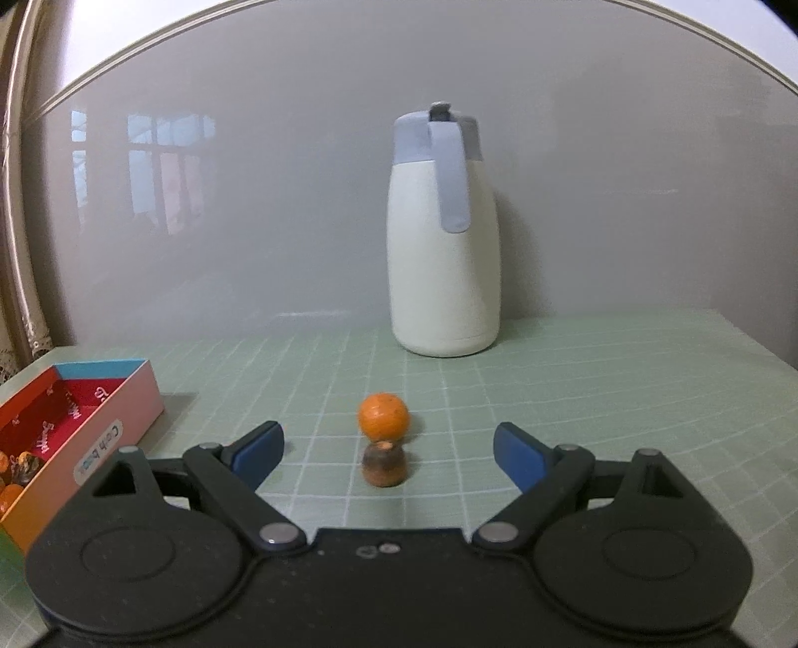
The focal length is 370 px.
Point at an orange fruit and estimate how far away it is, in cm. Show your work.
Position in the image: (383, 417)
Edges: (357, 417), (409, 416)
Size in pixels = sqrt((409 - 357)^2 + (417 - 416)^2) = 52 px
Real size ≈ 3.7 cm
Depth = focal length * real size / size in pixels = 370 * 3.7 / 52 = 26.3 cm
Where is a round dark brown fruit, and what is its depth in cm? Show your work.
Position in the image: (383, 457)
Edges: (384, 440), (384, 487)
Size in pixels = 487 - 440 = 47 px
Real size ≈ 3.0 cm
Depth = focal length * real size / size in pixels = 370 * 3.0 / 47 = 23.6 cm
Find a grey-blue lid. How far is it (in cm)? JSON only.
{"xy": [411, 129], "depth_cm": 32.4}
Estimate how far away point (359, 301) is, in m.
0.51
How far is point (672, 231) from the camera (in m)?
0.43
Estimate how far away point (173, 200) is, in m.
0.47
